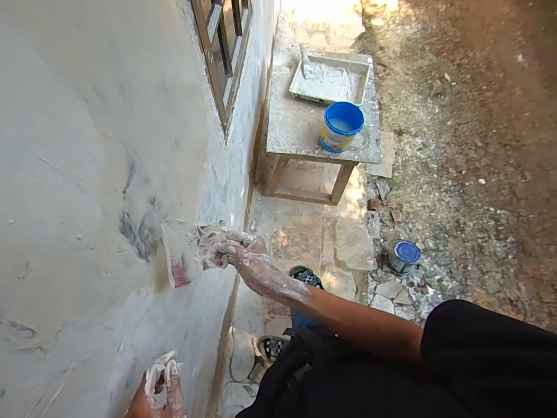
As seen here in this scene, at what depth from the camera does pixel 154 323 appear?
49.0 cm

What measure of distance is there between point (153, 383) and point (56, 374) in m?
0.119

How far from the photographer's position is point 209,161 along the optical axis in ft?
2.401

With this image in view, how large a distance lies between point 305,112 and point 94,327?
121.1 centimetres

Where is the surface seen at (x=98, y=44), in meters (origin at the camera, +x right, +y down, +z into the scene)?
(-0.188, -0.172, 0.278)

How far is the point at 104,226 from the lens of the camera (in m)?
0.319

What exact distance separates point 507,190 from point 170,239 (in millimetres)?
2525

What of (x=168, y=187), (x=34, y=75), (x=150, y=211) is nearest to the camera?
(x=34, y=75)

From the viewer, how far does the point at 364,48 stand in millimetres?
2442

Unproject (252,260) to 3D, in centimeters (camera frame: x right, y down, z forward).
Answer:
(-4.4, 8.7, 44.6)

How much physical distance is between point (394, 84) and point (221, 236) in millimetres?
2481

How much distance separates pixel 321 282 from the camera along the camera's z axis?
1515 mm

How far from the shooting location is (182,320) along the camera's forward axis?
64.6 centimetres

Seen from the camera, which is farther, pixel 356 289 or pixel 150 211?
pixel 356 289

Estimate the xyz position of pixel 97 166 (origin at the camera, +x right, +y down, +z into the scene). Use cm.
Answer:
(-20.1, -4.7, 29.6)

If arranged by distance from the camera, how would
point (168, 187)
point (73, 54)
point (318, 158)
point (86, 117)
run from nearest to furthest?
point (73, 54)
point (86, 117)
point (168, 187)
point (318, 158)

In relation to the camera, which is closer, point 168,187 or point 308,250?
point 168,187

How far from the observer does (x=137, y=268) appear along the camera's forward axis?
0.407 meters

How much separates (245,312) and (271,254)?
34.6cm

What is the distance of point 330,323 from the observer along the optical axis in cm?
43.7

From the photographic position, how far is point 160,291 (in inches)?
19.48

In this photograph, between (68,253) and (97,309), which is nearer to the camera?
(68,253)

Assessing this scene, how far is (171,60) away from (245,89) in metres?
0.727
